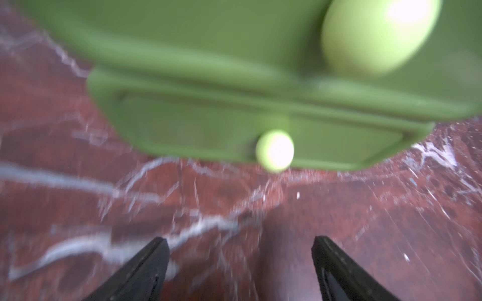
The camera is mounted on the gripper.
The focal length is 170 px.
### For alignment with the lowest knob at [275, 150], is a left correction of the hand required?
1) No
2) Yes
1

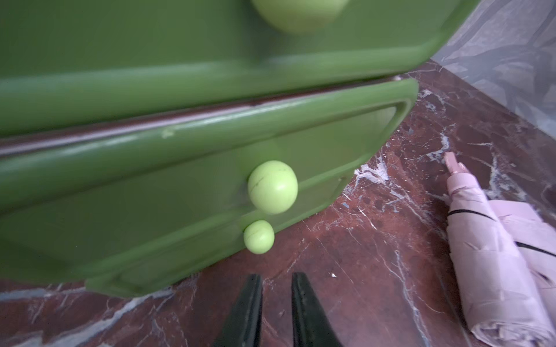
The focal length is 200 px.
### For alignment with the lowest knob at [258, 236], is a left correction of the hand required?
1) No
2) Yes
2

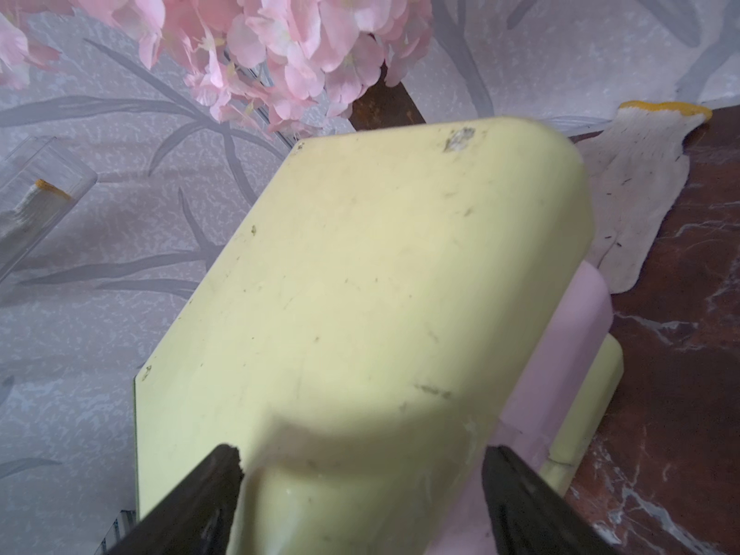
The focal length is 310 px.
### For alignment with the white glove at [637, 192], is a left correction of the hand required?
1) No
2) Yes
1

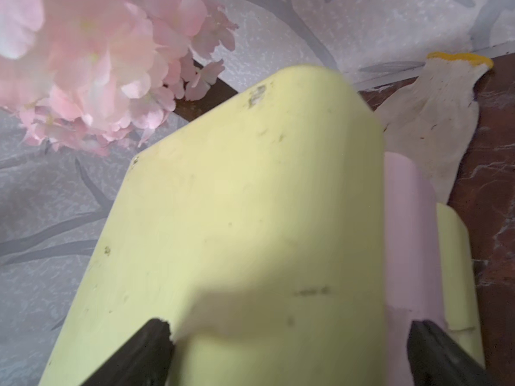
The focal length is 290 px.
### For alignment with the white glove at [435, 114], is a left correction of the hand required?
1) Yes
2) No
2

